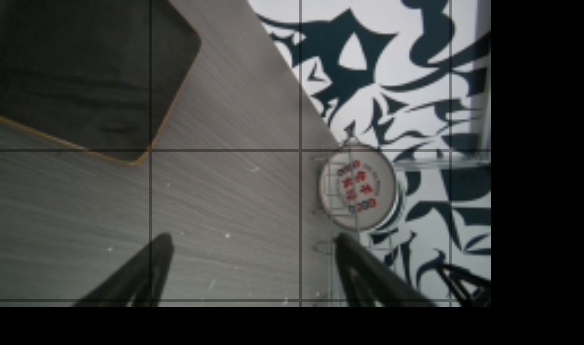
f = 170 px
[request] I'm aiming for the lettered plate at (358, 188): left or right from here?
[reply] right
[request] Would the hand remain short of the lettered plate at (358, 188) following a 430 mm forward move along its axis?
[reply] No
